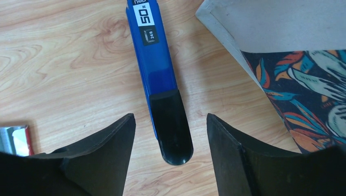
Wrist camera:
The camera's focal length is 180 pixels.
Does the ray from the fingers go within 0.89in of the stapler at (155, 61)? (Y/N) N
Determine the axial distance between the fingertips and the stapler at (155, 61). 32mm
